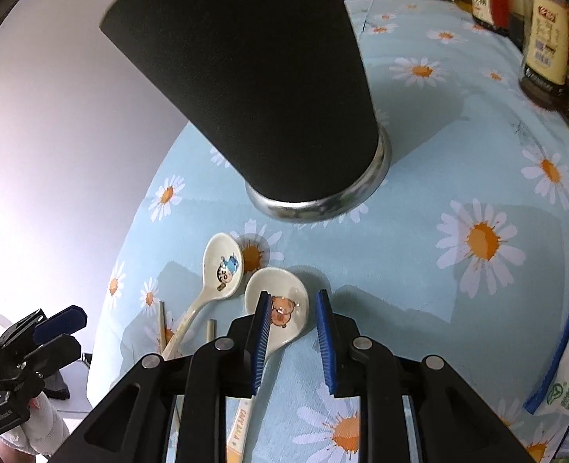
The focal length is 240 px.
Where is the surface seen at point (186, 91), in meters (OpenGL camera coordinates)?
(-0.042, 0.059, -0.084)

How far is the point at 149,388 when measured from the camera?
53 millimetres

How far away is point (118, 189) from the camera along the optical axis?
44.3cm

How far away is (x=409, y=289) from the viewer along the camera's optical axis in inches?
4.64

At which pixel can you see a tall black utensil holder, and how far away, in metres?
[254,96], 0.085 metres

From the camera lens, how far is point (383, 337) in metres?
0.11

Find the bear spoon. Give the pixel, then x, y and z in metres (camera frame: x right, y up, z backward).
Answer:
(284, 306), at (0.000, -0.045, -0.140)

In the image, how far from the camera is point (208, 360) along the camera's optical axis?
2.70 inches

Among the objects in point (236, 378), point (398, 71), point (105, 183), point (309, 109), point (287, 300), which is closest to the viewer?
point (236, 378)

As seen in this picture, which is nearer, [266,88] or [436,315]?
[266,88]

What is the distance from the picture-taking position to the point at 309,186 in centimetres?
14.2

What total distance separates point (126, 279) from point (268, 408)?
0.21m

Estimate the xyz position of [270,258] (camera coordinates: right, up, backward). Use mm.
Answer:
(-9, -18, -163)

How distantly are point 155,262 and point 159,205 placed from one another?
7.2 centimetres

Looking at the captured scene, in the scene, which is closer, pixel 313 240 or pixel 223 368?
pixel 223 368

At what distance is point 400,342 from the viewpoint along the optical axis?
10.8 cm

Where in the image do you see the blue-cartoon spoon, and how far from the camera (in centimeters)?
(223, 269), 17.2 centimeters

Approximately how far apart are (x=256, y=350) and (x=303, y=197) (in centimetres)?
10.1

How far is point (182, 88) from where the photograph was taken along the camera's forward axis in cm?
8.3

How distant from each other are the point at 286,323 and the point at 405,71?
0.26 meters
